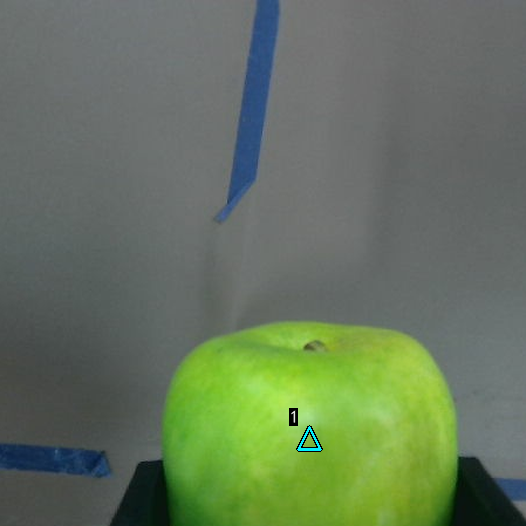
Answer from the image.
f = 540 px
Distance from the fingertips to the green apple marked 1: 36 mm.
